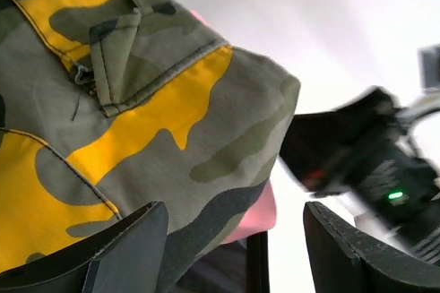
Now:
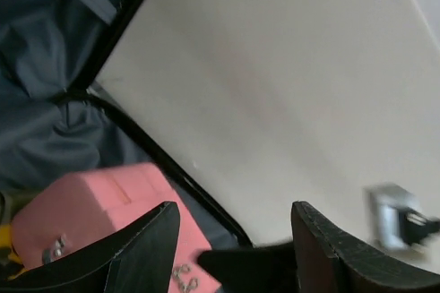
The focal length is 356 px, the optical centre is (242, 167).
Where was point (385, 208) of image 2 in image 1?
moved
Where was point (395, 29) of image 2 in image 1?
out of view
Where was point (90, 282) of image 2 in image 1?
on the gripper
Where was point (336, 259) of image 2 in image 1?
on the gripper
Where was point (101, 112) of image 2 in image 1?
out of view
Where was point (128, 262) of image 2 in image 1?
on the gripper
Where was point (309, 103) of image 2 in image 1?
out of view
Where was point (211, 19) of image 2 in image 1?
out of view
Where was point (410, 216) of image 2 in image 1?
moved
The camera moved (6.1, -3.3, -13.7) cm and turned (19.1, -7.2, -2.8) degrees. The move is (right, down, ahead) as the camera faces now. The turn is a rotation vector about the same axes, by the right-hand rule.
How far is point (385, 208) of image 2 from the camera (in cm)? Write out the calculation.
Same point in image 1: it moved, so can't triangulate
Depth by eye ≈ 21.0 cm
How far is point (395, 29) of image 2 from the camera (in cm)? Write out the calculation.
Same point in image 1: out of view, so can't triangulate
Depth by eye ≈ 61.5 cm
